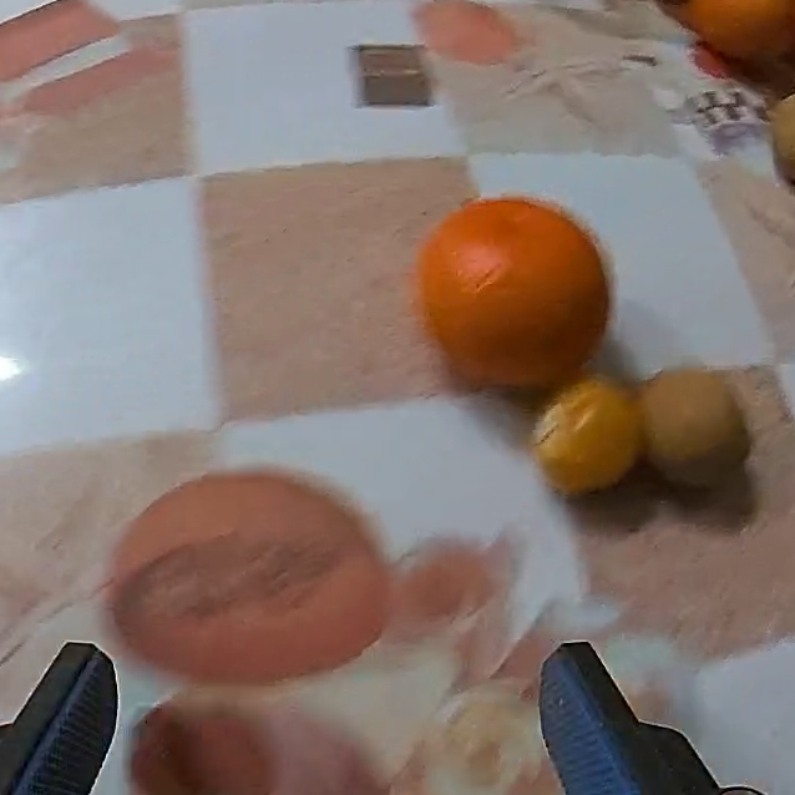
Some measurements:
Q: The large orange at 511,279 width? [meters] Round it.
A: 0.04 m
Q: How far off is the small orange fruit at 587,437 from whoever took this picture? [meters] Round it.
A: 0.14 m
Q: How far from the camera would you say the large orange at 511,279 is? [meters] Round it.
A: 0.13 m
